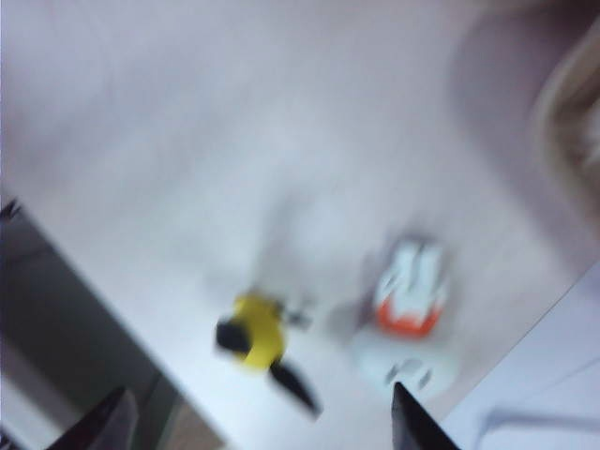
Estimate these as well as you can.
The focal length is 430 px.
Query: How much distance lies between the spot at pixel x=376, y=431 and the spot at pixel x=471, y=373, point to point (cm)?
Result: approx. 7.0cm
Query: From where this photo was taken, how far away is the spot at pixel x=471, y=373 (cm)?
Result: approx. 25.5cm
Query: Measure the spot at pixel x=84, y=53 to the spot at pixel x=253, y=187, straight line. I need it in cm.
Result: approx. 11.0cm
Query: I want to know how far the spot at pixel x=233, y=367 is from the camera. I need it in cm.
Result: approx. 26.4cm
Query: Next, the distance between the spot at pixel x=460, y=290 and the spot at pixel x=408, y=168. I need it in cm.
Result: approx. 7.6cm
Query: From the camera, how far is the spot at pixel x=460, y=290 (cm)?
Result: approx. 24.1cm
